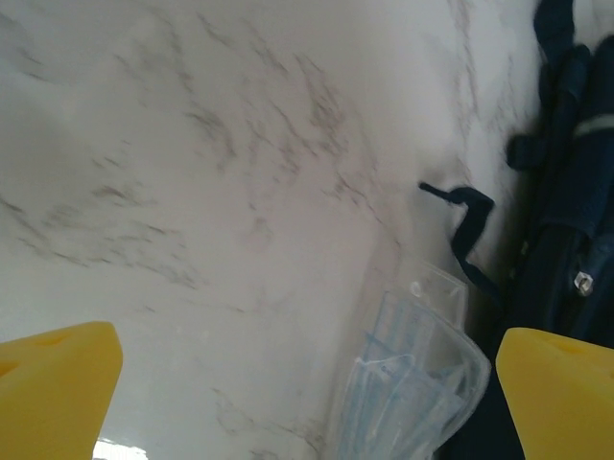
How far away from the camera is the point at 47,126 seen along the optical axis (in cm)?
11.2

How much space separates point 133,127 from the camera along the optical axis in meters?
0.126

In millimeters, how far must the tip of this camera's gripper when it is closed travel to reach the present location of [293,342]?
99

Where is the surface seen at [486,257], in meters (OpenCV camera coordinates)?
(0.146, 0.022, 0.298)

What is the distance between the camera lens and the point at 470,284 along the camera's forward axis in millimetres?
280

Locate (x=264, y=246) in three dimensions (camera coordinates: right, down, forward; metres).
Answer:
(-0.018, 0.008, 0.168)

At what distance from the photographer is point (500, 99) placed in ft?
0.867

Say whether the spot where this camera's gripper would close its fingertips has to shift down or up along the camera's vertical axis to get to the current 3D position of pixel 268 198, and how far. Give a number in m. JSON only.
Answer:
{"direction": "up", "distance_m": 0.043}

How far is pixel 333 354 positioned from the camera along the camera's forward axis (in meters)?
0.211

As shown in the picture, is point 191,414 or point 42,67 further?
point 191,414

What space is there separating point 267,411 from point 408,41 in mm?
207

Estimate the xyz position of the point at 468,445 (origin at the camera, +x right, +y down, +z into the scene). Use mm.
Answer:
(118, 156, 266)

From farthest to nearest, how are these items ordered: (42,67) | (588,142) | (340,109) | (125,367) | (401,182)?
(588,142) → (401,182) → (340,109) → (125,367) → (42,67)

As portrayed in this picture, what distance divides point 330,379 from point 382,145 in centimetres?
13.4

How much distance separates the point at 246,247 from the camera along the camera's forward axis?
0.162 metres

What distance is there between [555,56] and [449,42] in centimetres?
12.3

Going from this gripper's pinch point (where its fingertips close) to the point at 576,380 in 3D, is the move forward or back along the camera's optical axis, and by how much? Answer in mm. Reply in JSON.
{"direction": "back", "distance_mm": 27}

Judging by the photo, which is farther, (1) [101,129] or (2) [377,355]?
(2) [377,355]

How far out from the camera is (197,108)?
138mm

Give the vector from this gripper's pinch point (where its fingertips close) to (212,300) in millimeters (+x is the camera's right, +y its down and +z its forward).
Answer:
(-40, 0, 62)

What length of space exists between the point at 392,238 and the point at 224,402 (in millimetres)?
127

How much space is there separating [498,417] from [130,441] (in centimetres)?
23.4

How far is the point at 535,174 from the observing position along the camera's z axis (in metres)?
0.320

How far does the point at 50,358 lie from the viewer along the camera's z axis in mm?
72

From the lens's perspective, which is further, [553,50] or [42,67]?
[553,50]

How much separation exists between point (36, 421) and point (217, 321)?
9.4 centimetres

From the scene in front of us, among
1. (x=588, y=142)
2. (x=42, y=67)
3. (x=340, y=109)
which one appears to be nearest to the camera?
(x=42, y=67)
